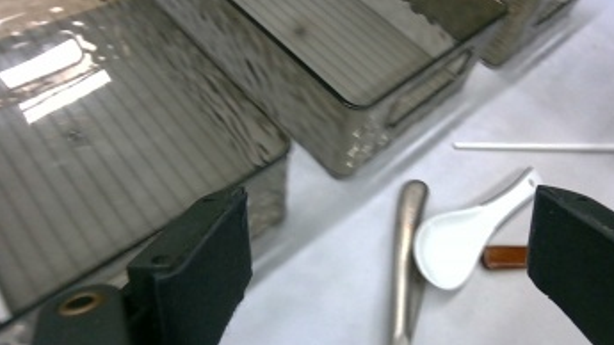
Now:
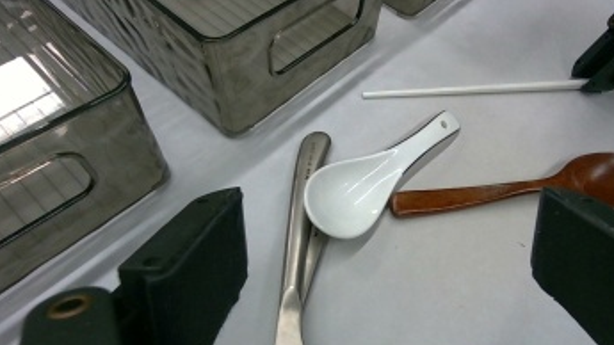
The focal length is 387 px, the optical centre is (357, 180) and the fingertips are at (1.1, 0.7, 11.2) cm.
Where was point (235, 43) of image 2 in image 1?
[372, 109]
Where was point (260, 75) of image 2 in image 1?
[378, 129]
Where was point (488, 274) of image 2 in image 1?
[569, 331]
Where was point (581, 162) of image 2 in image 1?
out of view
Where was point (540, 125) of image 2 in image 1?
out of view
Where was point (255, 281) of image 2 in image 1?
[361, 320]
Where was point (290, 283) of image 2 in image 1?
[398, 327]
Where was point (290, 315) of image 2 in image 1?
out of view
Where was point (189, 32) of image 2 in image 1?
[335, 97]
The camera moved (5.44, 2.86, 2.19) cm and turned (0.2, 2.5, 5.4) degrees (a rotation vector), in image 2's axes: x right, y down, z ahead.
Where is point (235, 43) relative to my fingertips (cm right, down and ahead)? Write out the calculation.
Same point in image 1: (372, 109)
Lens distortion: small
With the camera's turn undone = (372, 109) rotated by (-0.2, -2.5, -5.4) degrees = (348, 110)
Shift in x = 348 - 235 = 113 px
Pixels from centre = 348 - 357 = -9 px
Depth = (focal length · move right - pixels from centre · move ahead) / shift = (387 · 5.44 - (-9) · 2.19) / 113 = (2105.28 - (-19.71)) / 113 = 2124.99 / 113 = 18.8 cm
Right of the camera = (x - centre x) · depth / focal length = (235 - 357) · 18.8 / 387 = -5.9 cm
Down from the camera = (y - centre y) · depth / focal length = (43 - 180) · 18.8 / 387 = -6.7 cm
Offset = (right, down, depth) - fingertips = (-5.9, -6.7, 18.8) - (1.1, 0.7, 11.2) = (-7.0, -7.4, 7.6) cm
Between the fingers? no
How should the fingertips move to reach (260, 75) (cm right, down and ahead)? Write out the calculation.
Same point in image 1: (378, 129)
Lens distortion: small
With the camera's turn undone = (378, 129) rotated by (-0.2, -2.5, -5.4) degrees = (356, 129)
Shift in x = 356 - 260 = 96 px
Pixels from centre = 356 - 357 = -1 px
Depth = (focal length · move right - pixels from centre · move ahead) / shift = (387 · 5.44 - (-1) · 2.19) / 96 = (2105.28 - (-2.19)) / 96 = 2107.47 / 96 = 22.0 cm
Right of the camera = (x - centre x) · depth / focal length = (260 - 357) · 22.0 / 387 = -5.5 cm
Down from the camera = (y - centre y) · depth / focal length = (75 - 180) · 22.0 / 387 = -6.0 cm
Offset = (right, down, depth) - fingertips = (-5.5, -6.0, 22.0) - (1.1, 0.7, 11.2) = (-6.6, -6.7, 10.8) cm
Between the fingers? no
